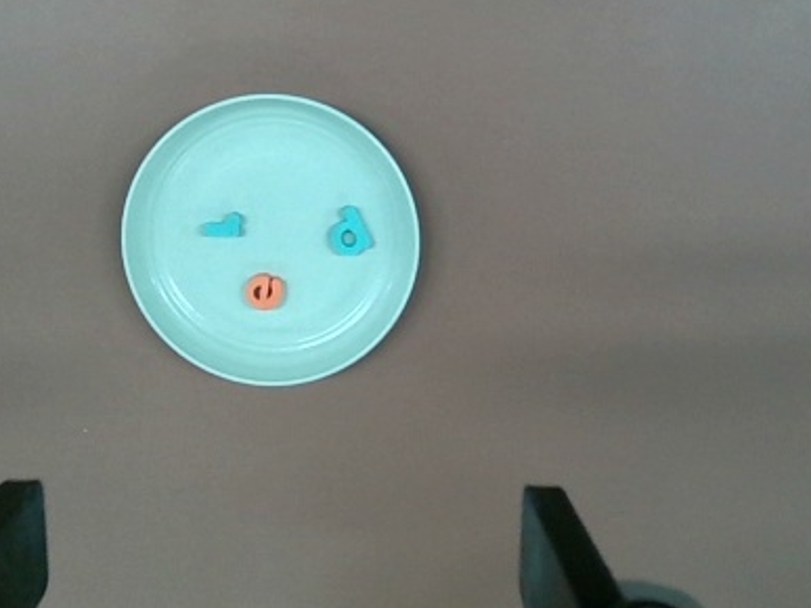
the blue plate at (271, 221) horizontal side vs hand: left
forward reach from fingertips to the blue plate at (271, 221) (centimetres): 39.8
